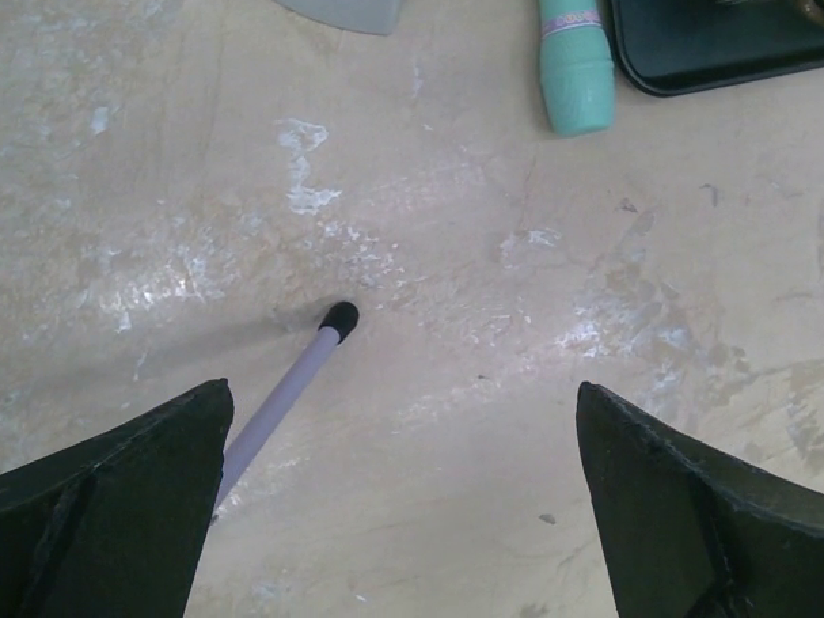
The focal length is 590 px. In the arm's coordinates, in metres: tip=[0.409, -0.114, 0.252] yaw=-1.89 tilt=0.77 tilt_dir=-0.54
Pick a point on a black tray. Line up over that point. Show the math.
Black tray: at (695, 46)
Where the gripper would land: (344, 300)
Gap right in the picture ≈ 0.245 m
Gap up in the picture ≈ 0.177 m
Picture right, in the arm's axes = (cos(yaw), sin(yaw)) = (cos(-1.89), sin(-1.89)) = (-0.314, -0.949)
Picture up, in the arm's axes = (-sin(yaw), cos(yaw)) = (0.949, -0.314)
Move = gap right * picture right + gap up * picture up = 0.245 * (-0.314, -0.949) + 0.177 * (0.949, -0.314) = (0.091, -0.288) m
Target = tip + move = (0.409, -0.114) + (0.091, -0.288) = (0.500, -0.402) m
Length of the move = sqrt(0.091^2 + (-0.288)^2) = 0.302 m
Lined up to begin with (within 0.02 m)? 0.302 >= 0.02, so no
